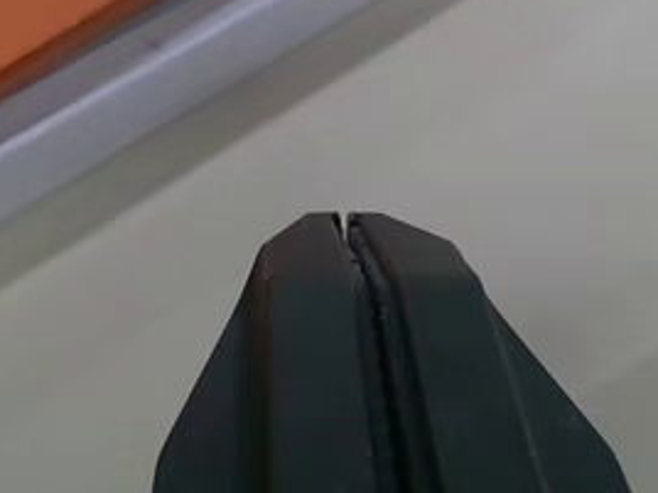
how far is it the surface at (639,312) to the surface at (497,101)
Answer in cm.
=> About 5.0 cm.
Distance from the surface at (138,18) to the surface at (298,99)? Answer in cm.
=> About 3.5 cm.
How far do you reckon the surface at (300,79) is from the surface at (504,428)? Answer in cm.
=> About 13.7 cm.
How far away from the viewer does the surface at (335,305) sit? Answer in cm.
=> About 7.6 cm.
